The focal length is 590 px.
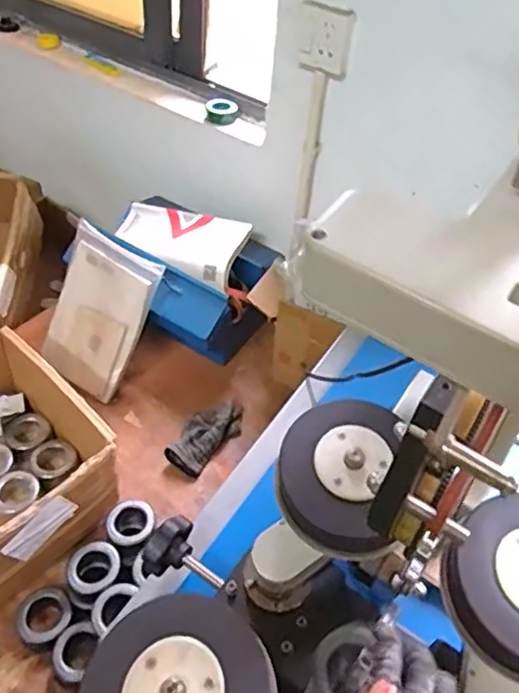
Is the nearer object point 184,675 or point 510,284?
point 510,284

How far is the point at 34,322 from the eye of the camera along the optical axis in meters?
1.248

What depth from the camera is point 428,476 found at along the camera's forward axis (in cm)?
45.7

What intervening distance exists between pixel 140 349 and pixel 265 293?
259 millimetres

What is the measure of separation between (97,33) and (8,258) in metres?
0.772

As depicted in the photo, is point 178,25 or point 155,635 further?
point 178,25

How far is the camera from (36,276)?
1.384 m

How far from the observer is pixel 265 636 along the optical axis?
605 mm

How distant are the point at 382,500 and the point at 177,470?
2.112ft

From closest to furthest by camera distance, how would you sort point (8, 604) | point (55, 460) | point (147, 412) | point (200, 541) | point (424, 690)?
point (424, 690)
point (200, 541)
point (8, 604)
point (55, 460)
point (147, 412)

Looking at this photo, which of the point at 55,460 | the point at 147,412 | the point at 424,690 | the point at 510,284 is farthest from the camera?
the point at 147,412

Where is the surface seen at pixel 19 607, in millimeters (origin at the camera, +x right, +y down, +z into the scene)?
(-323, 349, 859)

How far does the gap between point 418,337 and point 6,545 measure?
705 millimetres

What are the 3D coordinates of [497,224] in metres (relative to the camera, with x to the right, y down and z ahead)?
(0.095, -0.049, 0.229)

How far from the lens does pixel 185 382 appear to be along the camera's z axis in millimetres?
1149

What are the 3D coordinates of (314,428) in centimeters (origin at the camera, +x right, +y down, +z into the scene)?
(5.1, 7.4, 56.0)

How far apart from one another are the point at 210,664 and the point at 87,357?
0.772 metres

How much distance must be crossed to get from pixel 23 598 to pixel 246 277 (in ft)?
2.007

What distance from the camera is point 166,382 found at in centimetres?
115.0

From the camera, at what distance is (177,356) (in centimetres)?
114.4

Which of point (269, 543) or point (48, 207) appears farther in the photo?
point (48, 207)

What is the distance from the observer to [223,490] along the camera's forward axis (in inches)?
30.55

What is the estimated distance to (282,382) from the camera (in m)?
1.119
